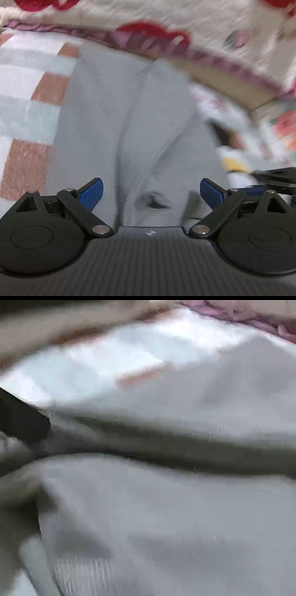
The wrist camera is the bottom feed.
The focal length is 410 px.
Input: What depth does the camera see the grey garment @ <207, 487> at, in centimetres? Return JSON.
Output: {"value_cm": 23.6}
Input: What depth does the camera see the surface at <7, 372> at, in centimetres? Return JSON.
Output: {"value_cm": 50.6}
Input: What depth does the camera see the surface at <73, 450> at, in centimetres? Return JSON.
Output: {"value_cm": 25.3}
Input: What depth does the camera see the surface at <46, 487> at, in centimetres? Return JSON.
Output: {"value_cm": 21.8}
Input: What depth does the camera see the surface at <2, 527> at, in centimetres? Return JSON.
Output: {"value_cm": 25.1}
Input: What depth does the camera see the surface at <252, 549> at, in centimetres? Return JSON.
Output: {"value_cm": 19.7}
